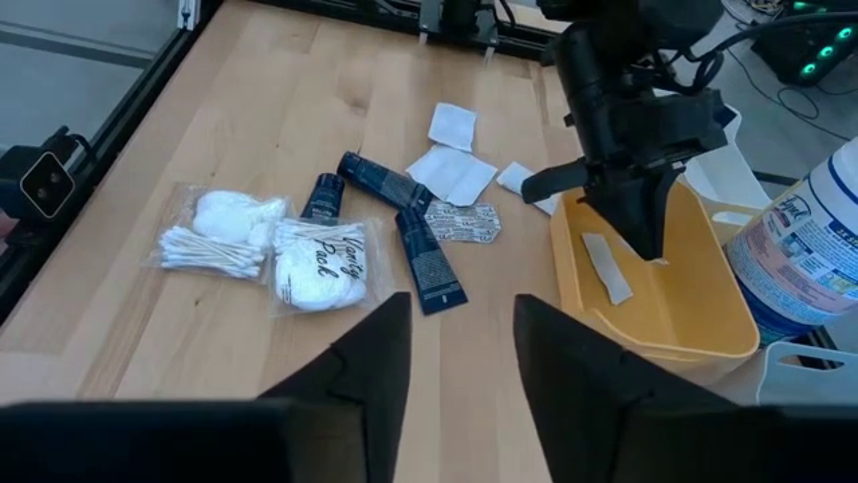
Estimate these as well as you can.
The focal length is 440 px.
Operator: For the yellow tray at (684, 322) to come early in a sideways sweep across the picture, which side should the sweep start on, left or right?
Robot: right
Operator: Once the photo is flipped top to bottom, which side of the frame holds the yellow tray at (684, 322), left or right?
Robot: right
